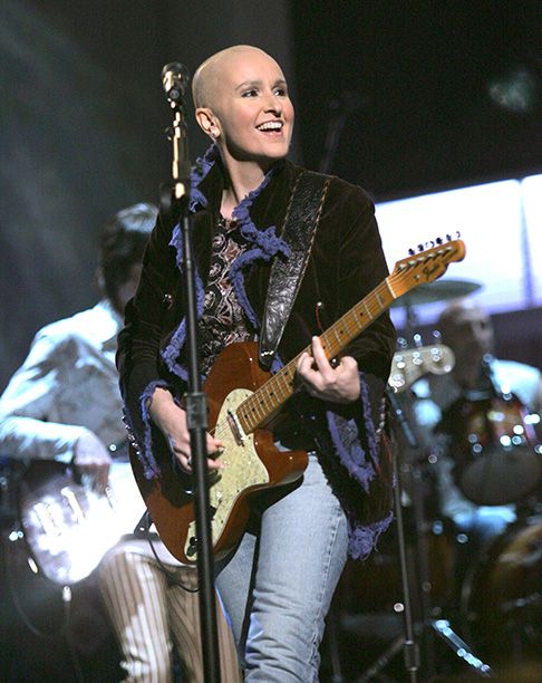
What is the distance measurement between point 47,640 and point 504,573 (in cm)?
253

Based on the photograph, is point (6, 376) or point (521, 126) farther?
point (521, 126)

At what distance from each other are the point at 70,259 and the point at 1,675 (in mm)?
2644

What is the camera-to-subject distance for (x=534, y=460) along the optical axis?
11.0m

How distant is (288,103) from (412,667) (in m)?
2.33

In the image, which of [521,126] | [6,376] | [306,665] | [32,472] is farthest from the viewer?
[521,126]

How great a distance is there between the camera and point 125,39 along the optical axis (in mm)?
12328

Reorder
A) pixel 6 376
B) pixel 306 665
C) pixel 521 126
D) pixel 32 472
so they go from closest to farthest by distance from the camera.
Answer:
pixel 306 665, pixel 32 472, pixel 6 376, pixel 521 126

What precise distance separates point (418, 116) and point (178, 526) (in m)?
7.83

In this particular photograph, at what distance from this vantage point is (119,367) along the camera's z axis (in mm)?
6035

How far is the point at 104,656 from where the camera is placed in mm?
9164

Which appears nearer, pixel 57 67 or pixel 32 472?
pixel 32 472

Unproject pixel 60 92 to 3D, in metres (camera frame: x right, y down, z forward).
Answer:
(-1.08, -1.28, 11.55)

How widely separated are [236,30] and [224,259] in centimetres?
646

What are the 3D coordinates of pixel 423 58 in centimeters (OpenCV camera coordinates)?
(88, -163, 1300)

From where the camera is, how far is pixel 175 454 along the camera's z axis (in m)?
5.34

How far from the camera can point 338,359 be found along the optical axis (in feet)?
16.4

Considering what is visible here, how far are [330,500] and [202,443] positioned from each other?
540 mm

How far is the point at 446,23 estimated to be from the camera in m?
12.8

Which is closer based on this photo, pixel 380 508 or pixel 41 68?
pixel 380 508

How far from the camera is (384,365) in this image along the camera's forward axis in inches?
200

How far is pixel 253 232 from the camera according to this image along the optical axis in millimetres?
5508

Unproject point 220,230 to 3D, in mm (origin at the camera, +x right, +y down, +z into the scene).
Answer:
(-129, -283, 5734)
